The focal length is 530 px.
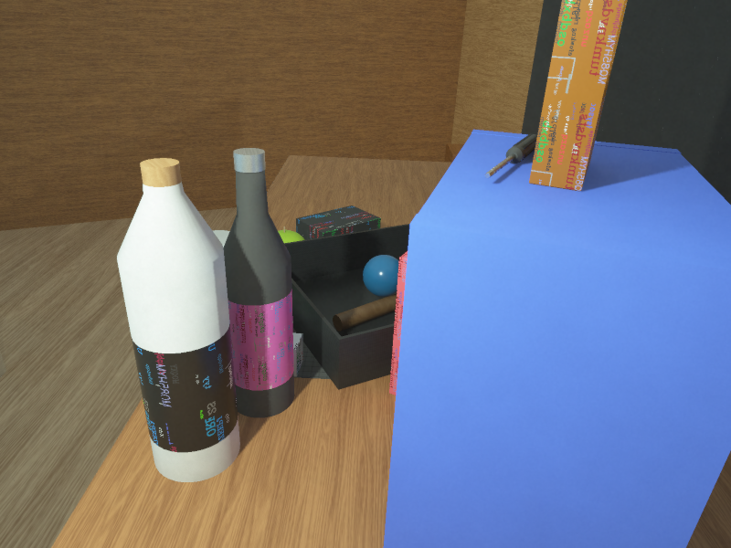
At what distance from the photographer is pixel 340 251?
0.940m

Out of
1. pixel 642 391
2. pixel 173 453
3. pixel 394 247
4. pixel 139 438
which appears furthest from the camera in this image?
pixel 394 247

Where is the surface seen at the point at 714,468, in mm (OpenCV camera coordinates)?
(194, 108, 295)

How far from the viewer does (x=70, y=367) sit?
7.142 feet

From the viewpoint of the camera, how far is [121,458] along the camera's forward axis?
555mm

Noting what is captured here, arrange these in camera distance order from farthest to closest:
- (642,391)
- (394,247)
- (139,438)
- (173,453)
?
(394,247) → (139,438) → (173,453) → (642,391)

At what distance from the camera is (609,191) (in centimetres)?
36.0

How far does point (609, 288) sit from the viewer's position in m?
0.271

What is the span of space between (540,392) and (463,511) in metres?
0.115

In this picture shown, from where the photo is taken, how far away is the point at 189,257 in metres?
0.436

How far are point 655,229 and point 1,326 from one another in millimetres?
2817

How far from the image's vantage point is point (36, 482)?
165.5 cm

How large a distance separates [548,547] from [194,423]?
1.052 feet

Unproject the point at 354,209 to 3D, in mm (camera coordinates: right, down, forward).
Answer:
(-24, -133, 1098)

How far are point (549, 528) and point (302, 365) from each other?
417mm

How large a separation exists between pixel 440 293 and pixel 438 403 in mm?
77

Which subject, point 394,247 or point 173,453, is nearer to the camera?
point 173,453

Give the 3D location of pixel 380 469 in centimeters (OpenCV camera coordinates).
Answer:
(1.6, 20.4, 55.4)

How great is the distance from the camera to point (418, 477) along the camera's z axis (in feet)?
1.196

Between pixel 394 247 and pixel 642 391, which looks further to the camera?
pixel 394 247

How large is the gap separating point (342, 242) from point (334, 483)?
47.9 cm

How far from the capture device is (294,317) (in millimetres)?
778

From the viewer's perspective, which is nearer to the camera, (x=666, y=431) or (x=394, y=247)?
(x=666, y=431)
